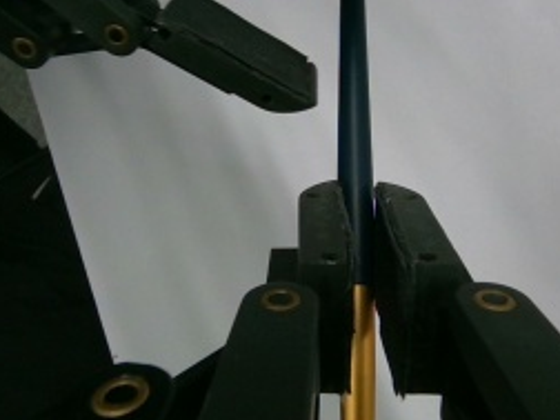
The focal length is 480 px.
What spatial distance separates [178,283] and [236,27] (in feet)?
0.504

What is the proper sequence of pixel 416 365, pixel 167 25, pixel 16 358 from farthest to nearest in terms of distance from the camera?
pixel 16 358
pixel 167 25
pixel 416 365

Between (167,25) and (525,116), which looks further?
(525,116)

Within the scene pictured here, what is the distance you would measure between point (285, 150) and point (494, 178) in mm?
103

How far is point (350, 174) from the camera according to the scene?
0.295 feet

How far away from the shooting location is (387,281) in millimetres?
83

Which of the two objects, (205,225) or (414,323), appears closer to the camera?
(414,323)

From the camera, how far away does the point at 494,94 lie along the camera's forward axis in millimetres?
230

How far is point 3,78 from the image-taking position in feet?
3.593

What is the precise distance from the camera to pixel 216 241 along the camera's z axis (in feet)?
0.806

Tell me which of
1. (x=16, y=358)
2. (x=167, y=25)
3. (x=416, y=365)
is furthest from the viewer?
(x=16, y=358)

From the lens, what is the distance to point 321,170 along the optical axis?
242 mm

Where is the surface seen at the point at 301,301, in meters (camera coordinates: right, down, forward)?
(0.003, 0.013, 0.070)

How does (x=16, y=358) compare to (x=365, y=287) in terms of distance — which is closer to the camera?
(x=365, y=287)

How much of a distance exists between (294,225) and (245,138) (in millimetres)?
54

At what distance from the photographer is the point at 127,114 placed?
27.5 centimetres

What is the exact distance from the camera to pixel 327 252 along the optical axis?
7.7 centimetres

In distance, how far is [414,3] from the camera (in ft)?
0.827

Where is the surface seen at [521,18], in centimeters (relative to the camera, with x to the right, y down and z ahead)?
(12.5, -9.9, 23.6)

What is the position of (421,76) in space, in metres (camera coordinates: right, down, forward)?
(0.073, -0.069, 0.241)

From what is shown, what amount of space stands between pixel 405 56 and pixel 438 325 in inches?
7.94

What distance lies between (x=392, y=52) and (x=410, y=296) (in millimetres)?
203
